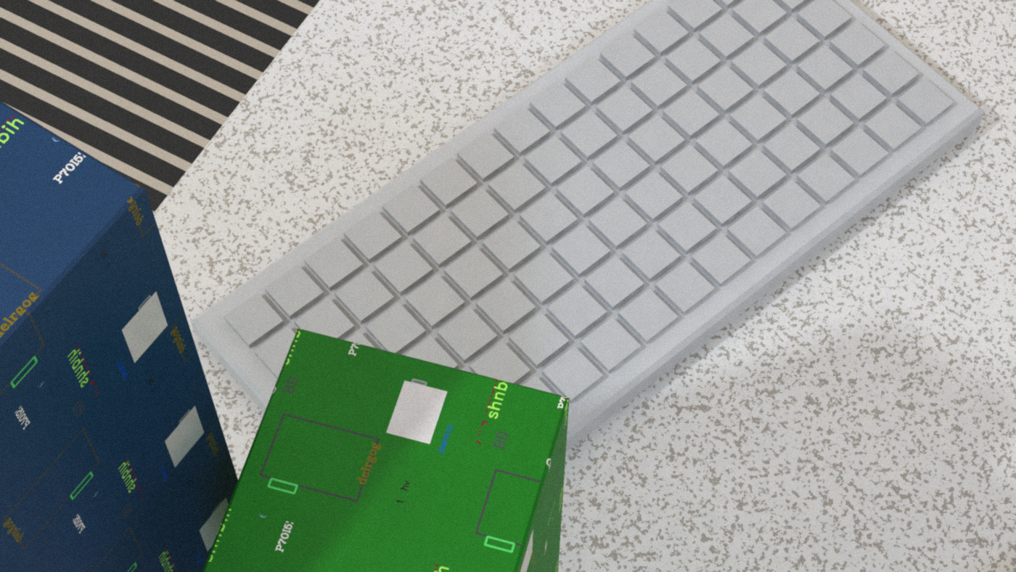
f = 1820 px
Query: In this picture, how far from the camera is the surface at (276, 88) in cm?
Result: 75.7 cm
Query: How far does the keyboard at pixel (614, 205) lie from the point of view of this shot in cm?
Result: 70.9 cm
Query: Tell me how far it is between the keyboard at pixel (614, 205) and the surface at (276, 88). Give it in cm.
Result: 15.5 cm
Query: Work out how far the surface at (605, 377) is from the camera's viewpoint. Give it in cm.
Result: 67.4 cm
